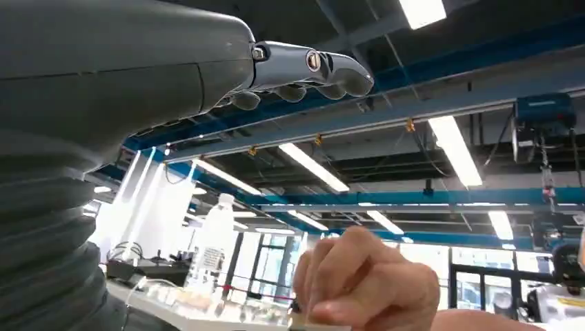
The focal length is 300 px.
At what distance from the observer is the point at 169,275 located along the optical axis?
2.047 feet
